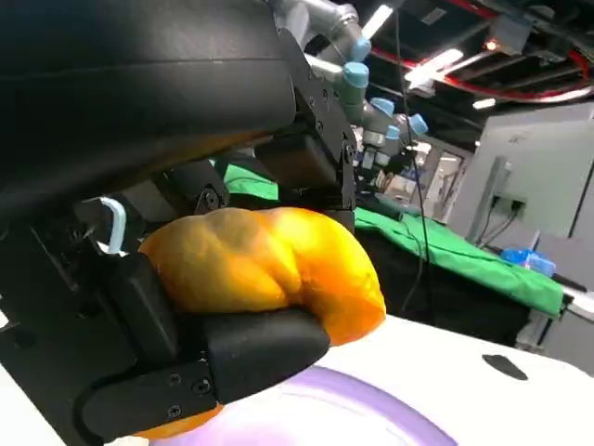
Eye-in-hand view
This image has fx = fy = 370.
The z-distance from the camera to the spot at pixel column 507, row 99 is 186.7 inches.
The picture puts the spot at pixel column 445, row 170 at a depth of 164.1 inches.
The camera's distance to the spot at pixel column 466, row 140 comes out to 192.0 inches.
The spot at pixel column 535, row 173 has a depth from the camera of 45.6 inches.
The camera's distance to the spot at pixel column 408, row 352 comes out to 16.9 inches.
The camera is separated from the spot at pixel column 445, row 260 by 28.9 inches.
The spot at pixel column 499, row 367 lies at roughly 18.4 inches from the camera.
Measured point to point, the spot at pixel column 408, row 352 and the spot at pixel column 507, row 99 are 209.7 inches apart.
